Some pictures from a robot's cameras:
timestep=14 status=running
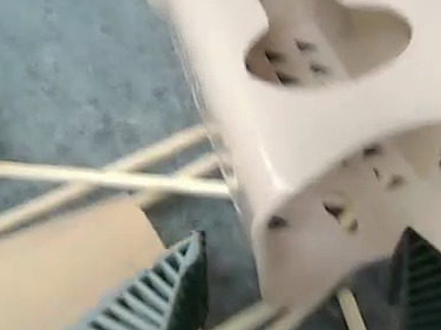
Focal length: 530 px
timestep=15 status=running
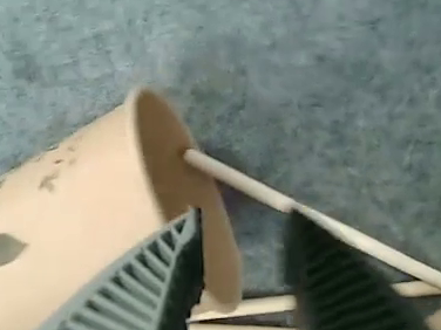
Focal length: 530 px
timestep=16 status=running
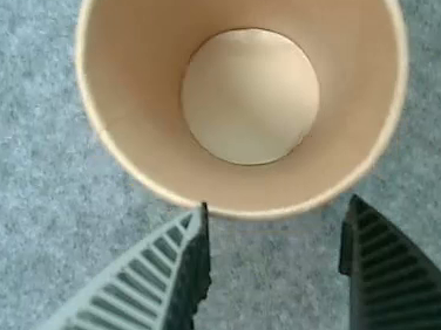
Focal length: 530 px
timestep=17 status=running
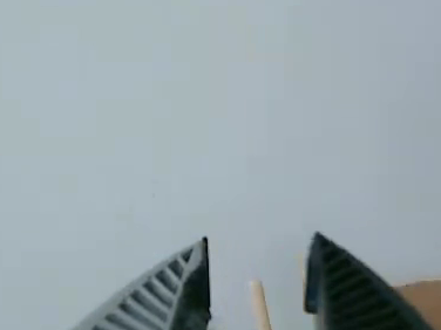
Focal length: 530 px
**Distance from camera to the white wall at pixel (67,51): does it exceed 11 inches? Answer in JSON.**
{"value": true}

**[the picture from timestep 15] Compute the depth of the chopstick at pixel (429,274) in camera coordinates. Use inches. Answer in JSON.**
{"value_in": 7.7}

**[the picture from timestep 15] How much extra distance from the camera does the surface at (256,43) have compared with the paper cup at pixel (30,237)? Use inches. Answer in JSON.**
{"value_in": 2.3}

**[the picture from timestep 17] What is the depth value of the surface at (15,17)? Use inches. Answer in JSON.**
{"value_in": 13.8}

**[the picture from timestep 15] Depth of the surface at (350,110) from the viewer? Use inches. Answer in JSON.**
{"value_in": 8.0}

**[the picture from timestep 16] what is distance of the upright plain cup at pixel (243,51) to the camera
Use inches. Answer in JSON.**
{"value_in": 7.5}

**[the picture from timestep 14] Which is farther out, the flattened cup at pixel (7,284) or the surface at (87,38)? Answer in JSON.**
{"value": "surface at (87,38)"}

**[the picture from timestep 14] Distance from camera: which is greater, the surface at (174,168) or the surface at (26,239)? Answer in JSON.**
{"value": "surface at (174,168)"}

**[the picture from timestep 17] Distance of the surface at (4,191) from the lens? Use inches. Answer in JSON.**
{"value_in": 15.4}

